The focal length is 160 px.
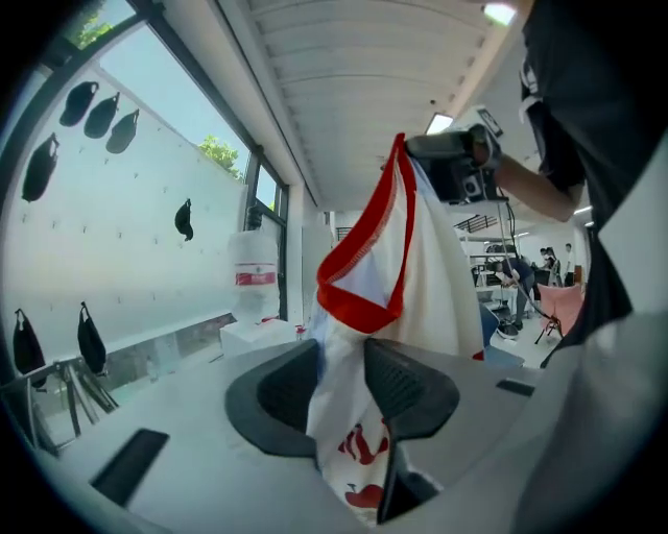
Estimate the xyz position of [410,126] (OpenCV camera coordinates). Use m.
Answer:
(0.905, -1.737, 1.478)

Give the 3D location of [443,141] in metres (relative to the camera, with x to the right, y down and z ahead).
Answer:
(0.128, -0.153, 0.141)

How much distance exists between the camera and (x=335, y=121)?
1509mm

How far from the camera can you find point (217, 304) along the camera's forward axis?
1081 mm

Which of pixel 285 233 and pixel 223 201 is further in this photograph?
pixel 285 233

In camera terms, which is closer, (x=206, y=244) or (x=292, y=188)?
(x=206, y=244)

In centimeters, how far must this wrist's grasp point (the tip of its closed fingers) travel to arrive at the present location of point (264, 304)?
70.0

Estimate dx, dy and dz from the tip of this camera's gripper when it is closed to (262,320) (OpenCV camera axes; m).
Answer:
(-0.375, 0.216, 0.590)

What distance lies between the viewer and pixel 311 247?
7.755 ft

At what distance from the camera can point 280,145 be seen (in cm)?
152.7

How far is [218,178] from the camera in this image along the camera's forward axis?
1029 millimetres

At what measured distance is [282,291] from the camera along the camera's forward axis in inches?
91.10

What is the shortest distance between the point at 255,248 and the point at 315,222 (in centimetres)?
295.7

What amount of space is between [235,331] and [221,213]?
1027 mm

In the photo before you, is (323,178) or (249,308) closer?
(249,308)

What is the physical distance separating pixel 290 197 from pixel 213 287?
192.5 centimetres

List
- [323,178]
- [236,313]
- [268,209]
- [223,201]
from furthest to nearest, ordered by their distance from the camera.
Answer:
[323,178] → [268,209] → [223,201] → [236,313]

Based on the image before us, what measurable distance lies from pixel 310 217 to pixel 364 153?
4.986 feet

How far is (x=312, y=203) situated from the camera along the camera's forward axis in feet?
10.652

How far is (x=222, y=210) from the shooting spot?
3.718 feet

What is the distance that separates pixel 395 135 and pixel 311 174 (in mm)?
1503

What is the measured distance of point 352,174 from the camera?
2678 millimetres

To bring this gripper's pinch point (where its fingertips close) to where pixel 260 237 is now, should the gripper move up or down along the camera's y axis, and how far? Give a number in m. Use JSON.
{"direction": "up", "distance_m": 0.189}

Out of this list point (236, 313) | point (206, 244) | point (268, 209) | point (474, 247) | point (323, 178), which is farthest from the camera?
point (474, 247)

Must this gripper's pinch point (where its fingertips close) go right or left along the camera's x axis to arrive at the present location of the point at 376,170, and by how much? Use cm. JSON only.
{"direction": "right", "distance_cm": 67.2}

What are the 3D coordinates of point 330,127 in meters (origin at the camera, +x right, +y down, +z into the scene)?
(-0.098, -1.738, 1.606)

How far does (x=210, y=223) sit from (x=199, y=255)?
0.266 m
